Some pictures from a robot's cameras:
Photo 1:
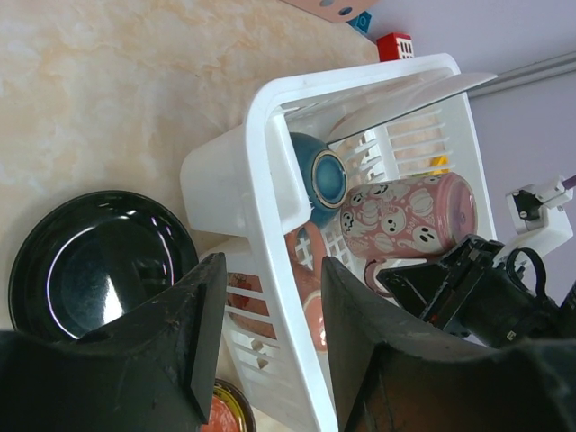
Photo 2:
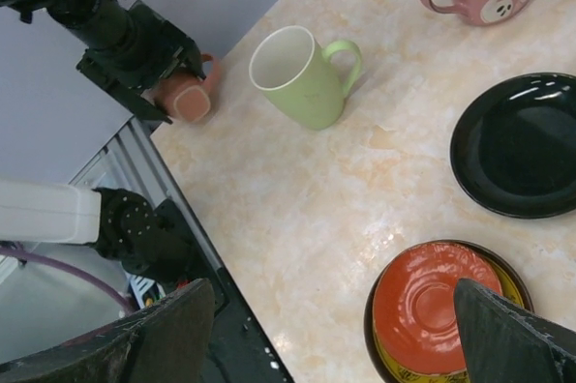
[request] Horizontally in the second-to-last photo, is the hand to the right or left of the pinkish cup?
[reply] left
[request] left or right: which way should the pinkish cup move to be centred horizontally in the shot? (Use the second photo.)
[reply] left
